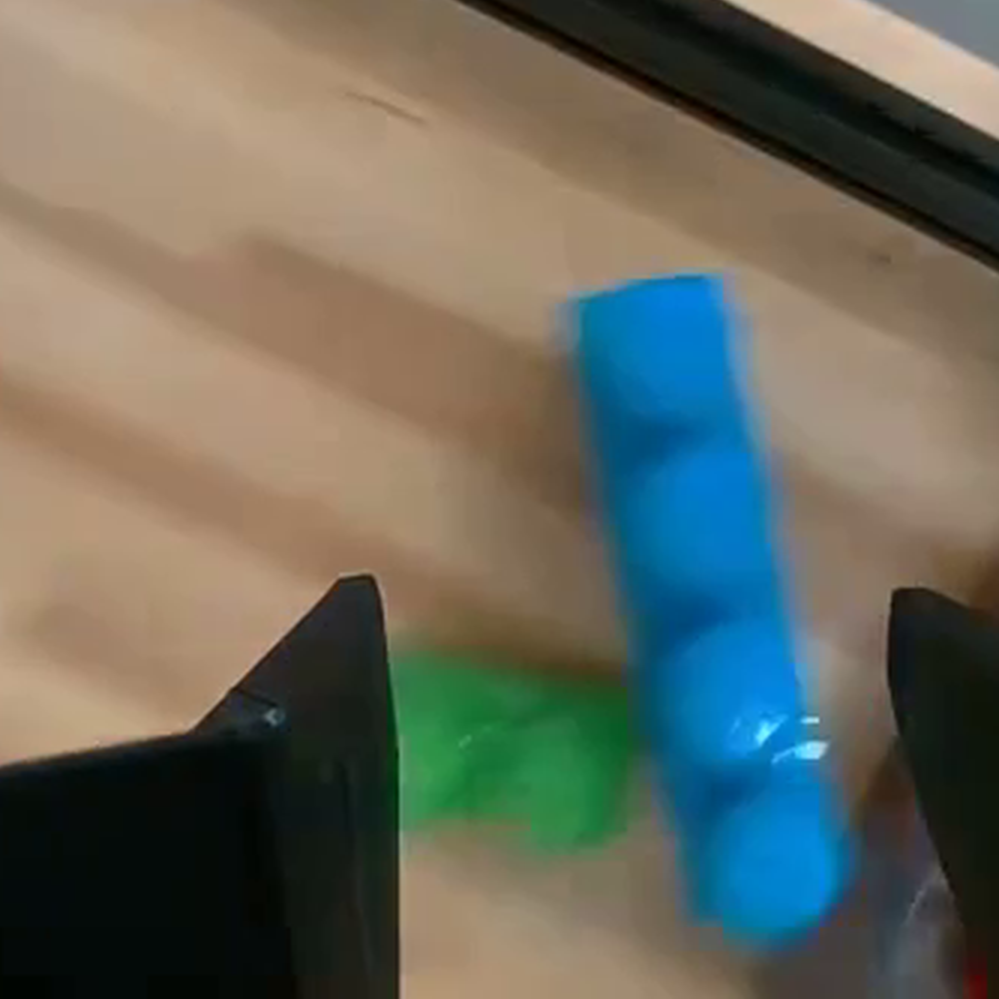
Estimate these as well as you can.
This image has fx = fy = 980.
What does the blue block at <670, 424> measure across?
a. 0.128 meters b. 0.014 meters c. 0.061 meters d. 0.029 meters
d.
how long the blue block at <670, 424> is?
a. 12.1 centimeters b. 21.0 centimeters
a.
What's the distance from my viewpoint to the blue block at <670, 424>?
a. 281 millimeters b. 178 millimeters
b.
